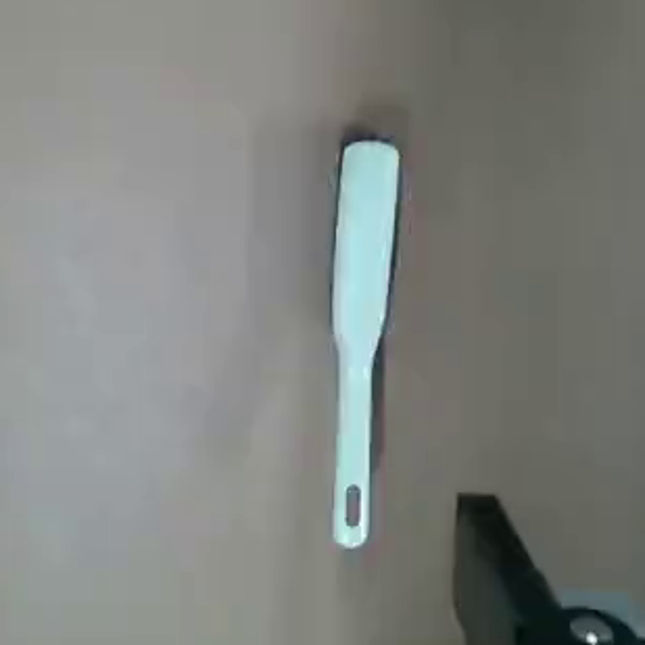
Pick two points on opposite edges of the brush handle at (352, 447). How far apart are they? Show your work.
Real size: about 12.7 cm
Edges: (351, 548), (354, 358)
Apparent size = sqrt((354 - 351)^2 + (548 - 358)^2) = 190 px
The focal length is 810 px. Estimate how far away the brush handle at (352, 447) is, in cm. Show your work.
Distance from the camera = focal length * real size / apparent size = 810 * 12.7 / 190 = 54.1 cm
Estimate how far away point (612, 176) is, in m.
0.604
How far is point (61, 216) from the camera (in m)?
0.605
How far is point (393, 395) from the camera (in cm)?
62.3
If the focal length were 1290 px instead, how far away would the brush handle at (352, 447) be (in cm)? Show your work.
Distance from the camera = focal length * real size / apparent size = 1290 * 12.7 / 190 = 86.2 cm
